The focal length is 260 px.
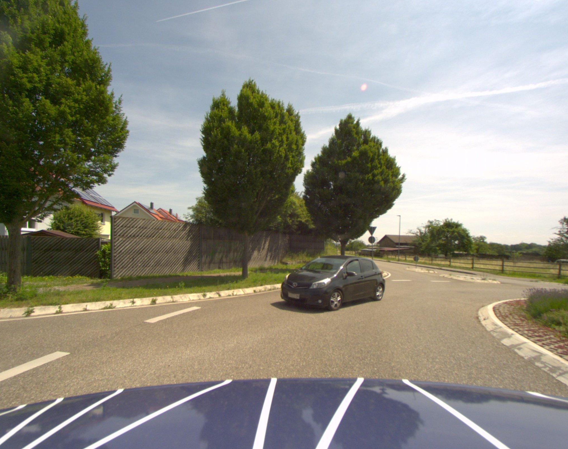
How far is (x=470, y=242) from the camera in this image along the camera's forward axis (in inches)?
1838

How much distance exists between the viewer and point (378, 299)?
26.8 feet

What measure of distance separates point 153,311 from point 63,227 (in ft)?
56.9

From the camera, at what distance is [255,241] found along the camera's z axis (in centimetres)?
1985

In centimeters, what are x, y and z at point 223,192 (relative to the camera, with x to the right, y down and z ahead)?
(-260, -133, 1100)

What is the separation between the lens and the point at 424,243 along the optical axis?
5113cm

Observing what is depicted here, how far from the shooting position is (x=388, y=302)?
8.70m

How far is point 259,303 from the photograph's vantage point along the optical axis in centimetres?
795

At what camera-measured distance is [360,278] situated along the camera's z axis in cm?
749

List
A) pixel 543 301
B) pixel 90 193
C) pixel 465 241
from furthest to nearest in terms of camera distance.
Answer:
pixel 465 241 > pixel 90 193 > pixel 543 301

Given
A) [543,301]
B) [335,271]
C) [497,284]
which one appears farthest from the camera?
[497,284]

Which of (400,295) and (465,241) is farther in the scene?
(465,241)

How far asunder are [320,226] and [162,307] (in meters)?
13.7

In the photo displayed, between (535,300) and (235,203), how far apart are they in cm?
998

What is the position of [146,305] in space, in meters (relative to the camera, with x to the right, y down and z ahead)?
(-3.81, 2.22, 6.72)

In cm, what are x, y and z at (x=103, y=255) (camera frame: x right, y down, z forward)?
(-1019, 172, 1391)

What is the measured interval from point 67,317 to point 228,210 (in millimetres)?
6866

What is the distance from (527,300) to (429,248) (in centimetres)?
4720

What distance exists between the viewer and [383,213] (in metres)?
18.6

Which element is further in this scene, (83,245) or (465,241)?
(465,241)

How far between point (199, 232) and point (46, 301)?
892cm

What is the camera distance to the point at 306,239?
2740 centimetres

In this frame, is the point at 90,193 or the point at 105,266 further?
the point at 105,266
